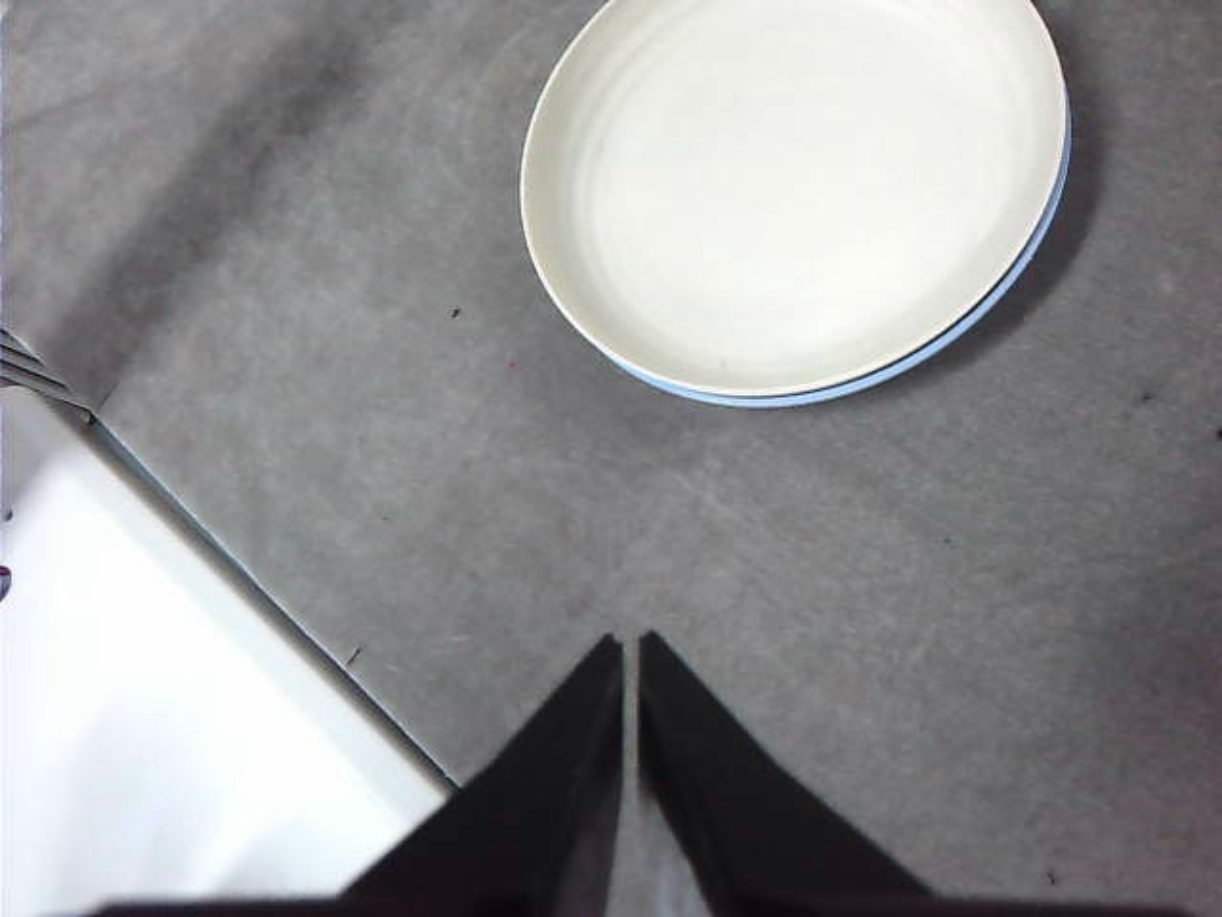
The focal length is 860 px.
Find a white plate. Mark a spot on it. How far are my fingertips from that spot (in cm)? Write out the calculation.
Where the fingertips would meet: pixel (633, 662), depth ≈ 12.3 cm
White plate: pixel (778, 191), depth ≈ 34.8 cm
Forward = object depth − fingertip depth = 34.8 − 12.3 = 22.5 cm
Right of the fingertips ≈ 6.0 cm
Down from the fingertips ≈ -13.6 cm
Total distance = √(forward² + right² + down²) = √(22.5² + 6.0² + (-13.6)²) = 27.0 cm
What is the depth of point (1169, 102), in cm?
30.9
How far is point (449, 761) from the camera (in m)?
0.336
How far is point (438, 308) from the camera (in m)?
0.401
